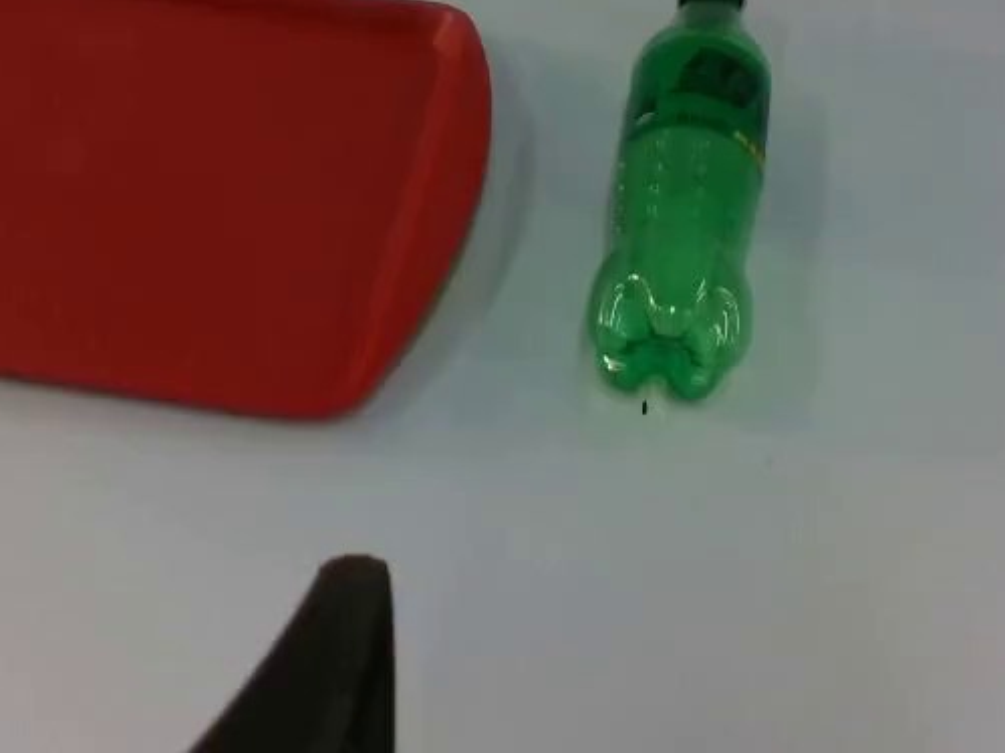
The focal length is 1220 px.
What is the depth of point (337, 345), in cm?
49.0
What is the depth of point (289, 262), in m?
0.519
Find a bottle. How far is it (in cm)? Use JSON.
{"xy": [671, 309], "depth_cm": 44.1}
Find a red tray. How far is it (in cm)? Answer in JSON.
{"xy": [107, 178], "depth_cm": 55.2}
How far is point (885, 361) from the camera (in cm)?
48.6
